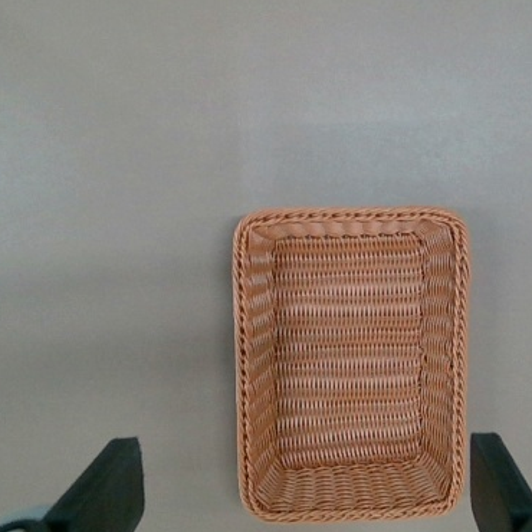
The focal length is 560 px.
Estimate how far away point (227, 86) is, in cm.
60.5
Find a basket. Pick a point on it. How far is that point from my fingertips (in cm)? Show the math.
Where the fingertips would meet: pixel (307, 445), depth ≈ 16.4 cm
Basket: pixel (351, 296), depth ≈ 63.3 cm
Ahead = object depth - fingertip depth = 63.3 - 16.4 = 46.9 cm
Right of the fingertips ≈ 1.9 cm
Down from the fingertips ≈ 0.2 cm
Total distance = sqrt(ahead^2 + right^2 + down^2) = sqrt(46.9^2 + 1.9^2 + 0.2^2) = 46.9 cm
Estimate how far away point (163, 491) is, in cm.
64.7
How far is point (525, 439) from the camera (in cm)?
65.8
